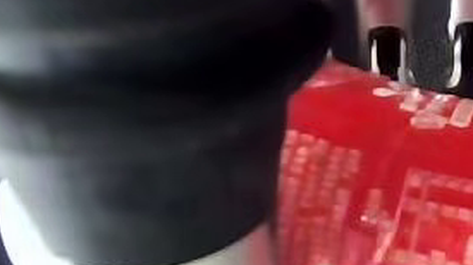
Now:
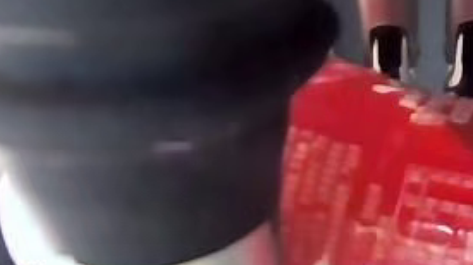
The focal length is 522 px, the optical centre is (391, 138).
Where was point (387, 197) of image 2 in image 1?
moved
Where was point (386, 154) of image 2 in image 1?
moved
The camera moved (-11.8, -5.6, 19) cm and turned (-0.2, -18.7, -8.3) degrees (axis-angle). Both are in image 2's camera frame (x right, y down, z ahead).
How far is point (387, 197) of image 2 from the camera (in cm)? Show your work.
Match in image 1: it moved, so can't triangulate
Depth ≈ 9.2 cm
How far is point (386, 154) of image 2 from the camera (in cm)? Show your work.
Match in image 1: it moved, so can't triangulate
Depth ≈ 9.4 cm
